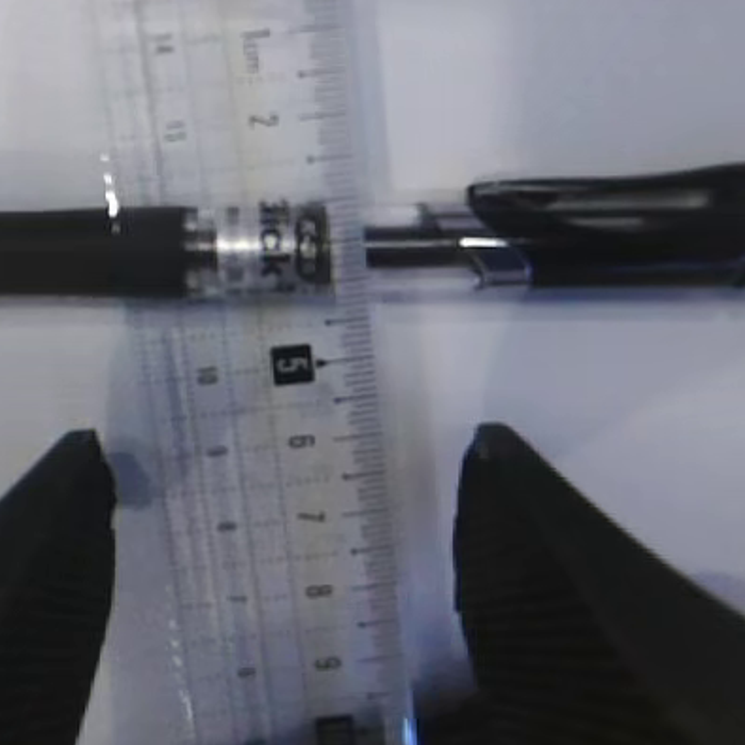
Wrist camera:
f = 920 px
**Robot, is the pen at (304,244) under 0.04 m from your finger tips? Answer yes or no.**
yes

